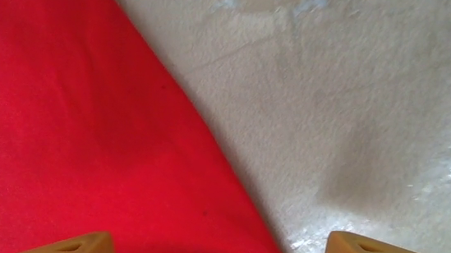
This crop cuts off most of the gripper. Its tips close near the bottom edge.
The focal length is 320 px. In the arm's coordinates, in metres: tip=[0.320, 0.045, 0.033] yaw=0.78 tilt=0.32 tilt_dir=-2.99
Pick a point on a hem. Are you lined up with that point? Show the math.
Hem: at (195, 140)
Going straight down, the gripper lands at: (237, 207)
Gap right in the image ≈ -0.015 m
Gap up in the image ≈ 0.023 m
Image right, in the arm's axes = (cos(yaw), sin(yaw)) = (cos(0.78), sin(0.78)) = (0.711, 0.703)
Image up, in the arm's axes = (-sin(yaw), cos(yaw)) = (-0.703, 0.711)
Move = gap right × image right + gap up × image up = -0.015 × (0.711, 0.703) + 0.023 × (-0.703, 0.711) = (-0.027, 0.006) m
New position = tip + move = (0.320, 0.045) + (-0.027, 0.006) = (0.293, 0.051) m
Length of the move = √((-0.027)² + 0.006²) = 0.028 m
Lined up (within 0.02 m)? 0.028 ≥ 0.02, so no
